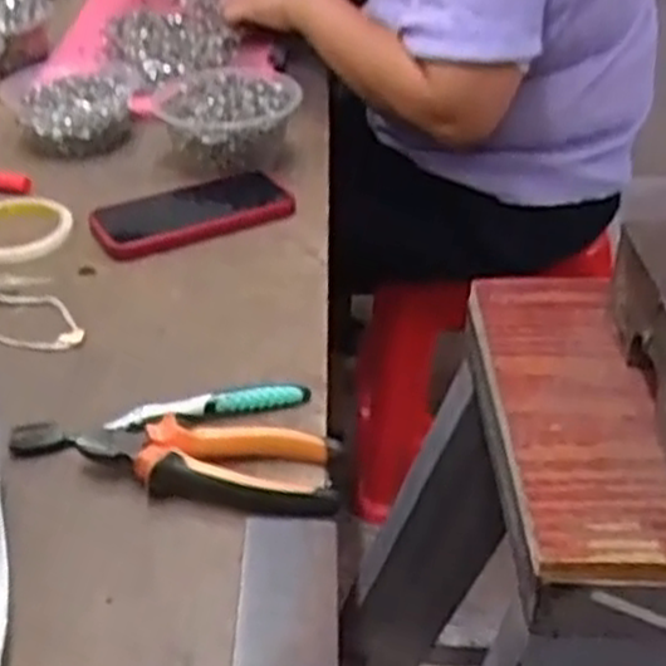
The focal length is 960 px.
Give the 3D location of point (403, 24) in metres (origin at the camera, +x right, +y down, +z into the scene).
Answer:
(0.076, -0.336, 1.062)

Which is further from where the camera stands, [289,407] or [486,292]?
[486,292]

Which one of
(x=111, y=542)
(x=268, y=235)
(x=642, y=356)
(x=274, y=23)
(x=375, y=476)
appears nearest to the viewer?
(x=111, y=542)

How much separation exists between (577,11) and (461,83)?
13.6 cm

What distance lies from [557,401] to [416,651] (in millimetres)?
503

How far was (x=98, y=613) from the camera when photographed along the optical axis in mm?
476

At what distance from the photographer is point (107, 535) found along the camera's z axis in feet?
1.71

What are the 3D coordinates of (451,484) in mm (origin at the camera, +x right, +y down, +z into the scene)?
(103, 133, 863)

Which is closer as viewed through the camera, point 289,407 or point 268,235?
point 289,407

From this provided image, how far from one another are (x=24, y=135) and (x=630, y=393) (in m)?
0.61

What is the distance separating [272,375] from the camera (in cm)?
66.6

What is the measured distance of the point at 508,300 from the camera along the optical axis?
2.547 ft

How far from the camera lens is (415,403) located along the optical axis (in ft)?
4.80

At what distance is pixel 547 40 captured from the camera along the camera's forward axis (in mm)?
1037

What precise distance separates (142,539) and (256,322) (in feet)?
0.76

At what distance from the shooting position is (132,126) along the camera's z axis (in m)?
0.97

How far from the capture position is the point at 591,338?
2.437ft

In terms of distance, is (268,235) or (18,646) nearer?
(18,646)

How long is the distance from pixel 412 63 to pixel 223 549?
2.198ft

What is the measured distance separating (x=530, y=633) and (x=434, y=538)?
1.042ft

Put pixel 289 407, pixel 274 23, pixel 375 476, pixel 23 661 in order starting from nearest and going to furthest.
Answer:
pixel 23 661 < pixel 289 407 < pixel 274 23 < pixel 375 476

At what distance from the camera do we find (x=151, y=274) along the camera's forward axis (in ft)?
2.41

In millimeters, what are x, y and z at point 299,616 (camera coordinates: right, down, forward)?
(-17, 138, 471)
